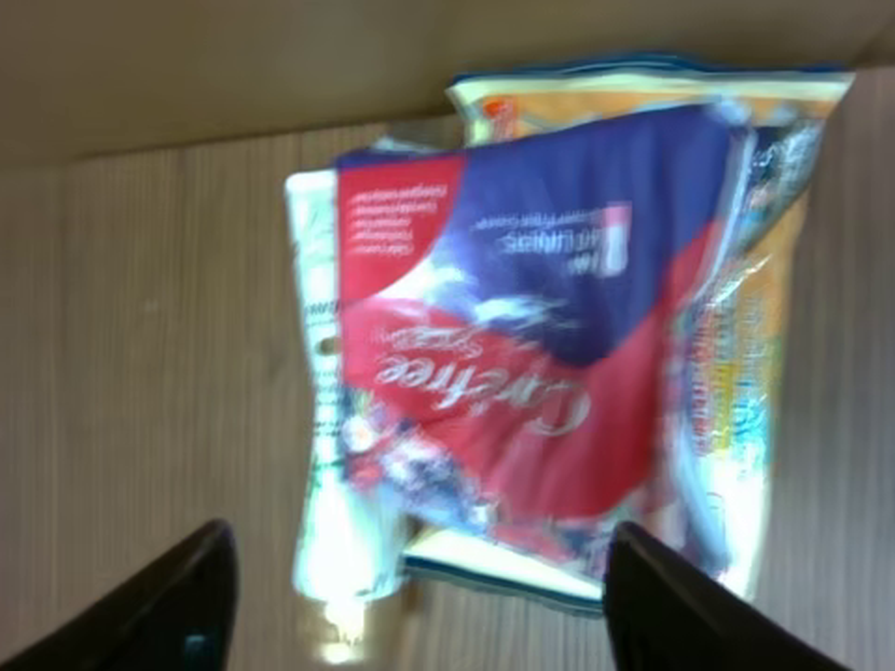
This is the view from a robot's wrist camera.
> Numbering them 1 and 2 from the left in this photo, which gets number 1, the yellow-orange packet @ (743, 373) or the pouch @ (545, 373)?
the pouch
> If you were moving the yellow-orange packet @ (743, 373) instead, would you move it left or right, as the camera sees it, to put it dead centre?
left
